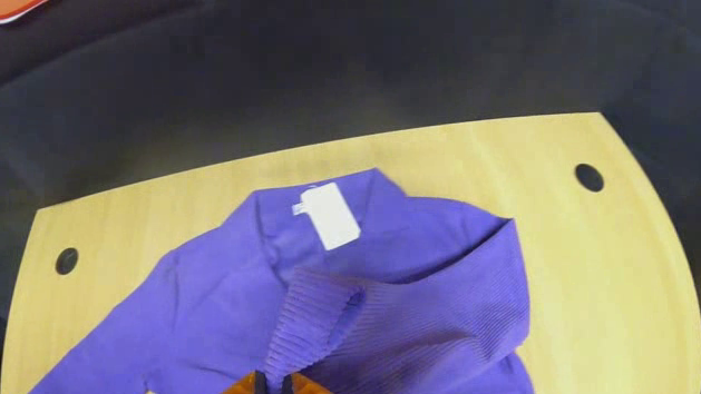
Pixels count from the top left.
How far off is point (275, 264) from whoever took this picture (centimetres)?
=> Around 43.2 centimetres.
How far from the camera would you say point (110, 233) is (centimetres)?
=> Looks like 48.9 centimetres.
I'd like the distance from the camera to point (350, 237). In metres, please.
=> 0.456 metres, roughly.
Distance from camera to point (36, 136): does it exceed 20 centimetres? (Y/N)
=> Y.
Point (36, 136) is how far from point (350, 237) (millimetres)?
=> Just about 442 millimetres.
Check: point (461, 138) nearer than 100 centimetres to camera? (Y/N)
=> Y.
